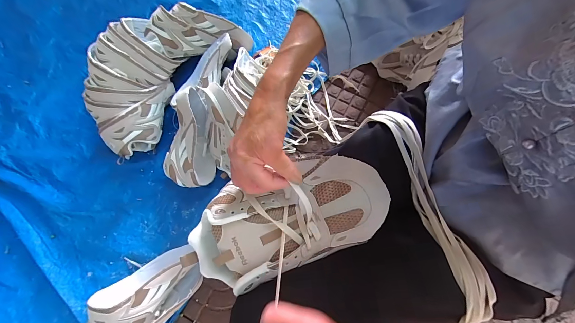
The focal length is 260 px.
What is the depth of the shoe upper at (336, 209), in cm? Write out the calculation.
Opposite edges: (196, 255), (379, 177)
Actual span ≈ 23.8 cm
Span in the image = √((379 − 196)² + (255 − 177)²) = 199 px
Depth = focal length × actual span / span in the image = 260 × 23.8 / 199 = 31.1 cm
